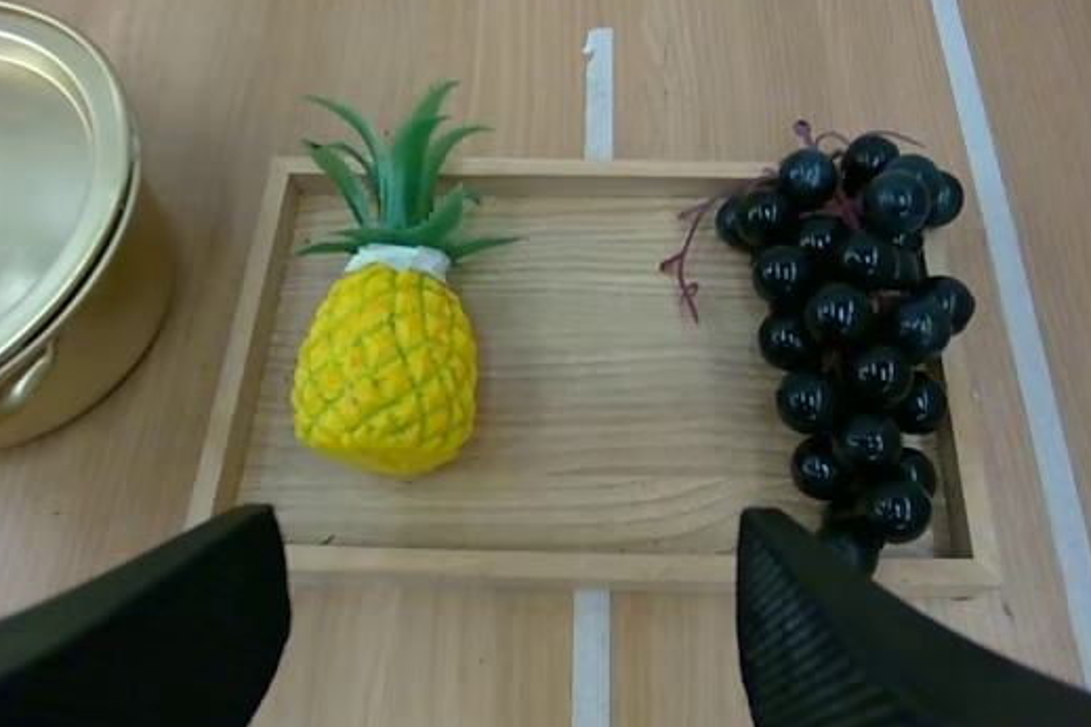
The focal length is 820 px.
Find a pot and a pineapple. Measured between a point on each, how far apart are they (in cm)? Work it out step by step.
Pot: at (47, 255), depth ~ 25.5 cm
Pineapple: at (383, 381), depth ~ 24.0 cm
Difference in the image plane ~ 11.8 cm
Depth difference = 25.5 - 24.0 = 1.5 cm
Distance = sqrt(difference in the image plane**2 + depth difference**2) = sqrt(11.8**2 + 1.5**2) = 11.9 cm
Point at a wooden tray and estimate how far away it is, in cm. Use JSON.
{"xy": [623, 448], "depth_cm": 28.9}
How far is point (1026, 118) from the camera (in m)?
0.356
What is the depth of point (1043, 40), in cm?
37.4
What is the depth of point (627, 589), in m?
0.273
